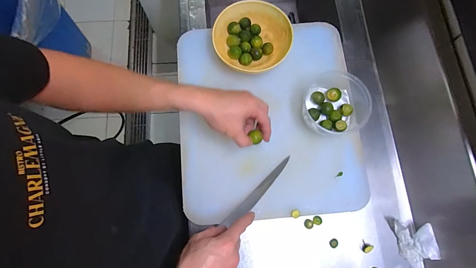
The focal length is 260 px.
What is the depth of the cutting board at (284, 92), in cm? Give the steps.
Endpoints: (302, 23), (302, 215)
True span ≈ 37.5 cm
Apparent span = 215 − 23 = 192 px
Depth = focal length × true span ÷ apparent span = 260 × 37.5 ÷ 192 = 50.8 cm
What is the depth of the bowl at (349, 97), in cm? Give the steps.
Endpoints: (303, 102), (372, 102)
True span ≈ 12.8 cm
Apparent span = 372 − 303 = 69 px
Depth = focal length × true span ÷ apparent span = 260 × 12.8 ÷ 69 = 48.2 cm
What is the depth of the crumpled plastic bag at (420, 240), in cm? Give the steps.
Endpoints: (423, 224), (423, 267)
True span ≈ 7.7 cm
Apparent span = 267 − 224 = 43 px
Depth = focal length × true span ÷ apparent span = 260 × 7.7 ÷ 43 = 46.6 cm
